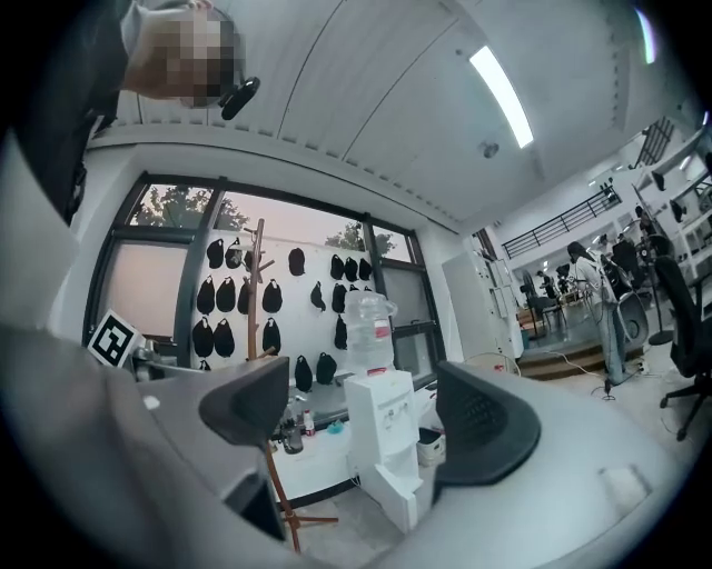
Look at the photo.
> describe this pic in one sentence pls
A fisheye view past an open gripper shows a room with a white water dispenser, a wooden coat stand and rows of black bags hanging by the window, with a person standing off to the right and another partly visible at the top left.
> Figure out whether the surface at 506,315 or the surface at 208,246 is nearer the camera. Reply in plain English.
The nearer one is the surface at 208,246.
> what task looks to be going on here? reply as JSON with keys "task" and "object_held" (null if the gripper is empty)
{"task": "no clear manipulation under way; the open gripper is facing a room", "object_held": null}
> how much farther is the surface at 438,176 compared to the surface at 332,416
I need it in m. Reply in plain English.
0.77 meters behind.
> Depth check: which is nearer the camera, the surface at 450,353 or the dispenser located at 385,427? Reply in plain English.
The dispenser located at 385,427 is closer to the camera.
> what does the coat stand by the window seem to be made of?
brown wood
